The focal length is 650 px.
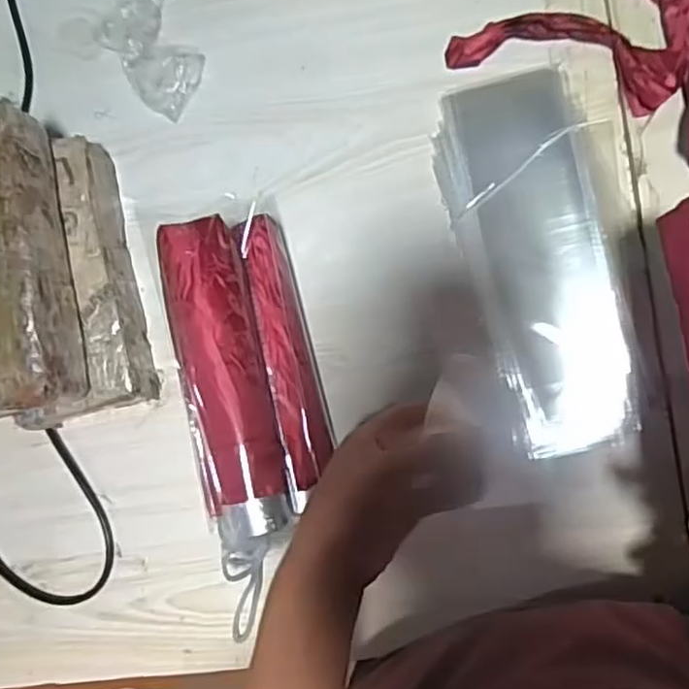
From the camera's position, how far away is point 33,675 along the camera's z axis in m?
0.574

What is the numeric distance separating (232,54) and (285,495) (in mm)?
379

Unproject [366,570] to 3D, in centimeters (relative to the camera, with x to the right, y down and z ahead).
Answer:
(1.4, 14.0, 40.1)

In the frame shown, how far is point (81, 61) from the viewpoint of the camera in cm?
59.1

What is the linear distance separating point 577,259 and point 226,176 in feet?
0.986

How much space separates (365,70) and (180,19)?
0.170 m

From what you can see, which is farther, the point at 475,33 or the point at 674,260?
the point at 475,33

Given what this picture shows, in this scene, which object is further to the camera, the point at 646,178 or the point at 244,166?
the point at 244,166

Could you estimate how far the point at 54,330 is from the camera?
493mm

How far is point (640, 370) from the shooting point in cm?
50.6

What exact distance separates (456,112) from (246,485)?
1.120ft

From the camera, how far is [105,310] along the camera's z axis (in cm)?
53.0

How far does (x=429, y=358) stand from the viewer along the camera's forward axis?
21.23 inches

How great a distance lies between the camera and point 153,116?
579 mm

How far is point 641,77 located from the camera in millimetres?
500

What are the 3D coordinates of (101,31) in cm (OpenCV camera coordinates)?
(-21.5, -27.7, 59.1)

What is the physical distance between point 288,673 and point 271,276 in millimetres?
283

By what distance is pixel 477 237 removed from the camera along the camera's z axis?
52.8cm

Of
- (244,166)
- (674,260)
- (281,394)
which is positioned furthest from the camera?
(244,166)

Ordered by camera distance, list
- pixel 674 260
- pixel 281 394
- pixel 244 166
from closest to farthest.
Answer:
pixel 674 260 → pixel 281 394 → pixel 244 166

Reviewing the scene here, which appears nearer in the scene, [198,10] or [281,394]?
[281,394]

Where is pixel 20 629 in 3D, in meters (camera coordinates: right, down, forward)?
(-0.280, 0.247, 0.573)

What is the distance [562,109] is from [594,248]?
4.63 inches
